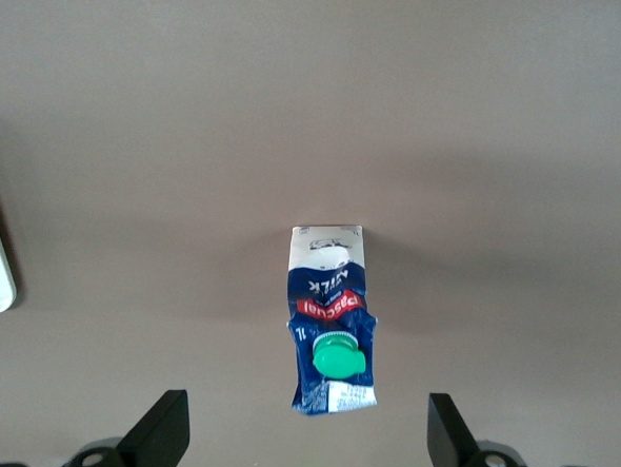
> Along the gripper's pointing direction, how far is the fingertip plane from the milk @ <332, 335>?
110 millimetres along the approach axis.
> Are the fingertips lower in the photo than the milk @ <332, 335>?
Yes.
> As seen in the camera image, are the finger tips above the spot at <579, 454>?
Yes.
